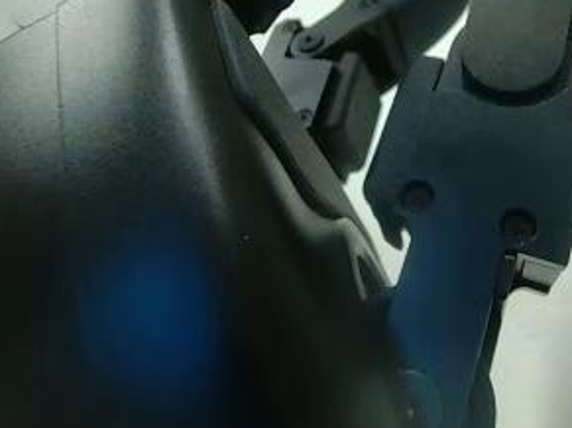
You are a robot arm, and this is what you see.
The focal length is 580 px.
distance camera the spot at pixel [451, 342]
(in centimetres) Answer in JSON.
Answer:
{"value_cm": 7.0}
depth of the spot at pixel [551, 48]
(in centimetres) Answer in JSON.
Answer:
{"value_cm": 7.6}
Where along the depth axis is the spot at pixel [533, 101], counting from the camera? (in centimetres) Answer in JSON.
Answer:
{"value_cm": 7.7}
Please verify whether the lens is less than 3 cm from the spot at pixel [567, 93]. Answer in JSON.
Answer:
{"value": false}
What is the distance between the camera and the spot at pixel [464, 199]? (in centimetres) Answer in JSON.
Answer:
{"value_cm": 7.5}
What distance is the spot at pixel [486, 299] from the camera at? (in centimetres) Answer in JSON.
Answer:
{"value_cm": 7.1}
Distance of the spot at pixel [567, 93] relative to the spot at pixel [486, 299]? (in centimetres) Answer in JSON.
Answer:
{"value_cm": 3.1}
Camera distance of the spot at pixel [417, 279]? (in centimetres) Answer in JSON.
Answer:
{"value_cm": 7.4}
